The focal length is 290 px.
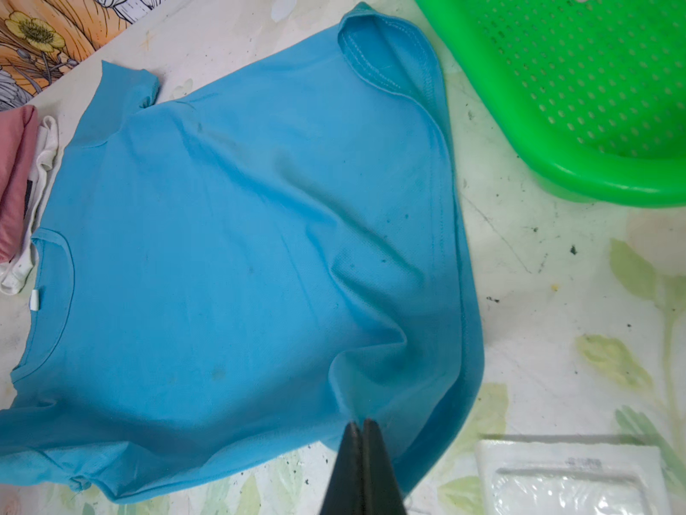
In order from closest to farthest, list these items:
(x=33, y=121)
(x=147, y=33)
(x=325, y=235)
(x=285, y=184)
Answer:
(x=325, y=235) → (x=285, y=184) → (x=147, y=33) → (x=33, y=121)

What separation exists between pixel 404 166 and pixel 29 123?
58.0 cm

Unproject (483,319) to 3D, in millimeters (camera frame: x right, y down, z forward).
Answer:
(98, 40, 193)

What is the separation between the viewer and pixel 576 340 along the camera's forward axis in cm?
16.9

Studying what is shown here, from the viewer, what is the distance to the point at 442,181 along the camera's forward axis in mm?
221

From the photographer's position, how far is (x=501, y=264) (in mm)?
195

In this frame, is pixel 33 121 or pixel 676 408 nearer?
pixel 676 408

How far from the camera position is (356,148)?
26.0 cm

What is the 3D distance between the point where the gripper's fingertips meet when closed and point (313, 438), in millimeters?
144

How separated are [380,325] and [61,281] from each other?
0.435 metres

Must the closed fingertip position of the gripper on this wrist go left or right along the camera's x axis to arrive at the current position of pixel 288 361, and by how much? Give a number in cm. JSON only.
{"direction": "left", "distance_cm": 5.2}

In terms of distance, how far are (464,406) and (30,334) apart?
1.758 ft

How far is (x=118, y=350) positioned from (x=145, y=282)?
0.249 feet

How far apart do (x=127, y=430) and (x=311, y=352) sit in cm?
21.7

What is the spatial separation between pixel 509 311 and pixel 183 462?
0.298 meters

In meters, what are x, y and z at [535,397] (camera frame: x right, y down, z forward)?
(0.123, 0.083, 0.172)

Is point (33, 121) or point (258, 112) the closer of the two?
point (258, 112)

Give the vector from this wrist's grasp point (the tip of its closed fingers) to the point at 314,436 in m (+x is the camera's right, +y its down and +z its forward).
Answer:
(-0.028, 0.071, 0.121)

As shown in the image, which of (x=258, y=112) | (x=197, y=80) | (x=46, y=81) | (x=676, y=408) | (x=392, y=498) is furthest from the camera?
(x=46, y=81)

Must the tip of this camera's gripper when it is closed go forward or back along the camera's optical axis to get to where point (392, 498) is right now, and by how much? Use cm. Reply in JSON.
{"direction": "back", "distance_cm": 3.1}

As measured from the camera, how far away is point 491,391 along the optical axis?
182 millimetres

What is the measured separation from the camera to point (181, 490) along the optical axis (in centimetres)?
26.3

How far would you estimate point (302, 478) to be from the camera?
0.222 meters

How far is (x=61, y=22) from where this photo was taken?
0.500 m

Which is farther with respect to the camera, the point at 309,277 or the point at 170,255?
the point at 170,255

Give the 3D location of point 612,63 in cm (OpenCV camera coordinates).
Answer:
(18.2, -12.2, 18.7)

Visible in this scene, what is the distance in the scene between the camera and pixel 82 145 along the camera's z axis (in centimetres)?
43.1
